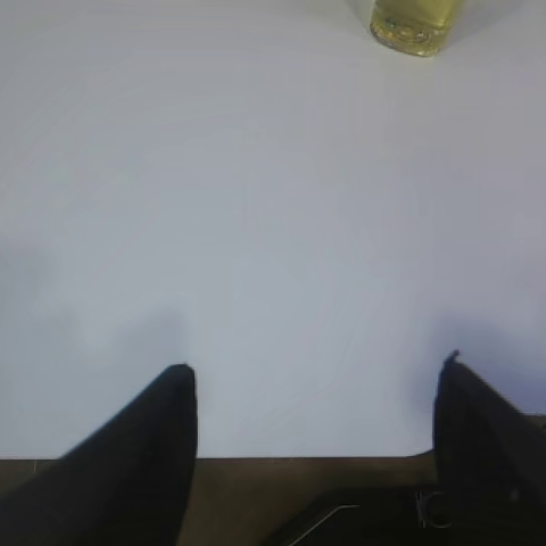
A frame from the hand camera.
Looking through the camera, the bottle is about 42cm away.
To point straight at the bottle, the robot's hand shifts in its camera picture up.
Relative to the jaws, the side-to-side position of the bottle is 8cm to the right.
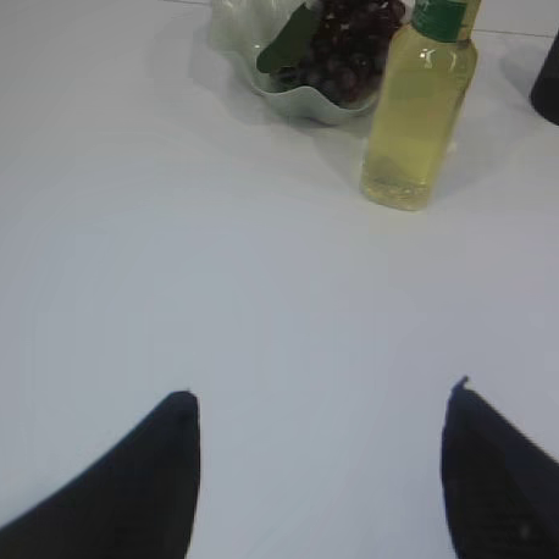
Looking through the camera, the bottle near (433, 55) is about 39cm away.
To point straight at the bottle near (433, 55), the robot's hand shifts in its camera picture up.
Relative to the jaws, the side-to-side position of the bottle near (433, 55) is 8cm to the right.
